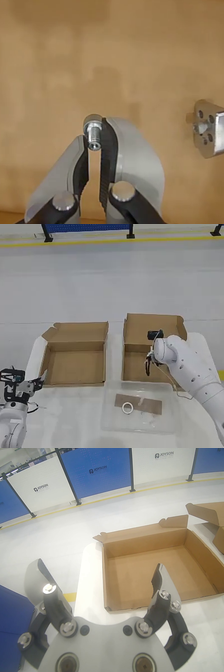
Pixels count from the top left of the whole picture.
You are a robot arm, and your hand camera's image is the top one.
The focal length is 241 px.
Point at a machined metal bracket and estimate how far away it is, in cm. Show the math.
Position in the image: (211, 128)
Edge pixels: (199, 100), (222, 153)
Size in pixels = √((222 - 199)² + (153 - 100)²) = 58 px
Actual size ≈ 4.3 cm
Distance from the camera = focal length · actual size / size in pixels = 241 · 4.3 / 58 = 17.9 cm
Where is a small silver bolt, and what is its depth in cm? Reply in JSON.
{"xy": [93, 130], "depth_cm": 12.7}
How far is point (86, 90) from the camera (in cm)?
18.5
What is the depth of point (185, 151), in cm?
20.4
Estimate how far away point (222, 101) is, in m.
0.186
